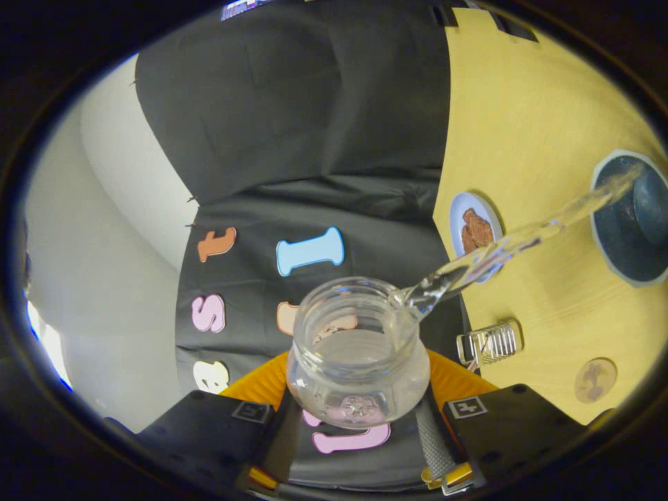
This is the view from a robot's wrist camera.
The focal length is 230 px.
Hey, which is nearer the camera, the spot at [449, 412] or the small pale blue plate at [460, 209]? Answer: The spot at [449, 412].
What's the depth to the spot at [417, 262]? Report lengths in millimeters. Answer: 730 millimeters.
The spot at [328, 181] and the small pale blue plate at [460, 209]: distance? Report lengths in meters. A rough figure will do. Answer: 0.79 meters.
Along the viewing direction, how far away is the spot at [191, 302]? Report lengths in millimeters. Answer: 1035 millimeters.
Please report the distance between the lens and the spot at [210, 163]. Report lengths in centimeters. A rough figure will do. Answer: 118 centimeters.
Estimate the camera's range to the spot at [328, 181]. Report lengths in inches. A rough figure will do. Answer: 44 inches.
